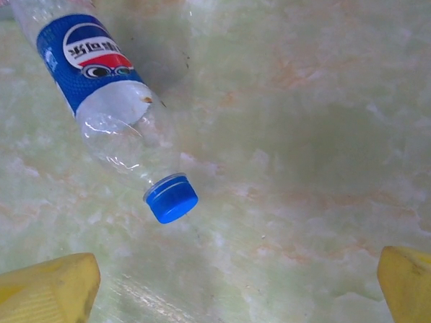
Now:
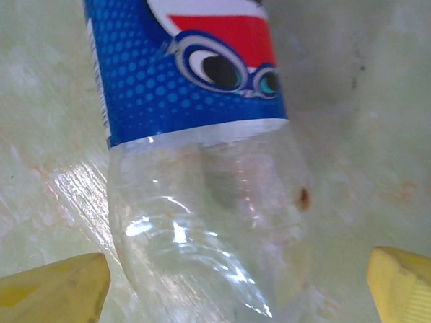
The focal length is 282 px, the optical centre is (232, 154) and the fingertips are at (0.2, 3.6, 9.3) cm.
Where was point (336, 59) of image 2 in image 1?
[175, 60]
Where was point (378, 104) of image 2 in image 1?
[202, 67]
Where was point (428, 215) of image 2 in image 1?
[245, 101]
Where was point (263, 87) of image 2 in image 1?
[119, 72]
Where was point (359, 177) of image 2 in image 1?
[207, 101]
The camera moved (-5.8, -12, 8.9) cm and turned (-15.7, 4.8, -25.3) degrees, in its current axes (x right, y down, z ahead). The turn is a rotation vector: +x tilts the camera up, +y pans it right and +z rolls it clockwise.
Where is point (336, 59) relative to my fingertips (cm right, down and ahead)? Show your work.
Same point in image 1: (175, 60)
Lens distortion: small
Without the rotation = (175, 60) rotated by (15.7, -4.8, 25.3) degrees = (213, -62)
Shift in x = 213 − 336 = -123 px
Pixels from centre = 213 − 232 = -19 px
Depth = (focal length × move right − pixels from centre × move ahead) / shift = (282 × (-5.8) − (-19) × 8.9) / (-123) = (-1635.6 − (-169.1)) / (-123) = -1466.5 / (-123) = 11.9 cm
Right of the camera = (x − centre x) × depth / focal length = (336 − 232) × 11.9 / 282 = 4.4 cm
Down from the camera = (y − centre y) × depth / focal length = (59 − 154) × 11.9 / 282 = -4.0 cm
Offset = (right, down, depth) − fingertips = (4.4, -4.0, 11.9) − (0.2, 3.6, 9.3) = (4.2, -7.6, 2.6) cm
Between the fingers? no
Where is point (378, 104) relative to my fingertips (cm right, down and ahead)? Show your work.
Same point in image 1: (202, 67)
Lens distortion: small
Without the rotation = (202, 67) rotated by (15.7, -4.8, 25.3) degrees = (237, -38)
Shift in y = -38 − 104 = -142 px
Pixels from centre = -38 − 154 = -192 px
Depth = (focal length × move down − pixels from centre × move ahead) / shift = (282 × (-12) − (-192) × 8.9) / (-142) = (-3384 − (-1708.8)) / (-142) = -1675.2 / (-142) = 11.8 cm
Right of the camera = (x − centre x) × depth / focal length = (378 − 232) × 11.8 / 282 = 6.1 cm
Down from the camera = (y − centre y) × depth / focal length = (104 − 154) × 11.8 / 282 = -2.1 cm
Offset = (right, down, depth) − fingertips = (6.1, -2.1, 11.8) − (0.2, 3.6, 9.3) = (5.9, -5.7, 2.5) cm
Between the fingers? no
